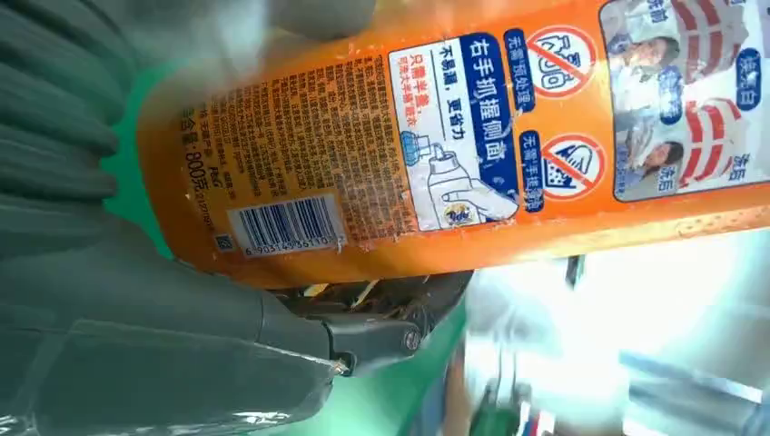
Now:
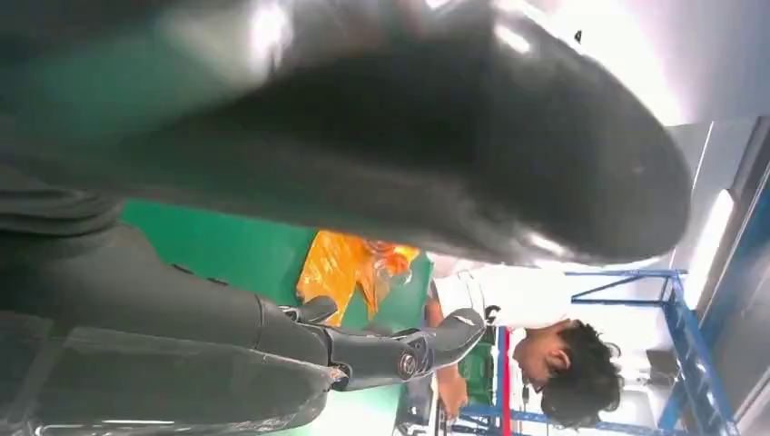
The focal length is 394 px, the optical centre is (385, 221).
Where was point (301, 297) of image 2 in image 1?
hidden
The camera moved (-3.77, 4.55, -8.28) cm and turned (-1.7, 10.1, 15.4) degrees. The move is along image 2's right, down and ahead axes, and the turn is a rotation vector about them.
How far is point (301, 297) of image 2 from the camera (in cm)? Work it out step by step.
Same point in image 1: hidden, so can't triangulate
Estimated depth: about 46.8 cm
